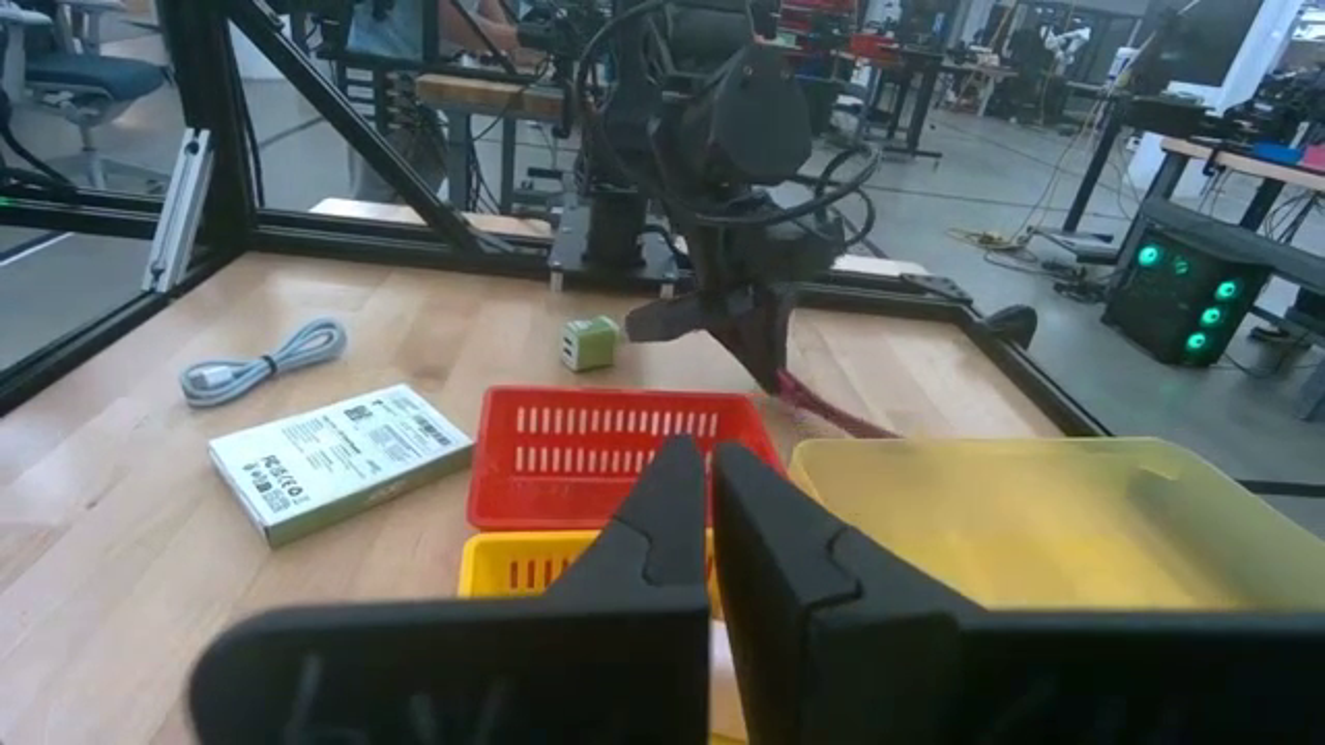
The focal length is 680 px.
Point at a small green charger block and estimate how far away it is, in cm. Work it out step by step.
Location: (591, 334)
Edge pixels: (564, 344), (615, 344)
Apparent size = 615 - 564 = 51 px
True size ≈ 3.9 cm
Depth = focal length · true size / apparent size = 680 · 3.9 / 51 = 52.0 cm
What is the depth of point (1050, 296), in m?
3.577
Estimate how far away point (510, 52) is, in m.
1.893
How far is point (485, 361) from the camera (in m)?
0.516
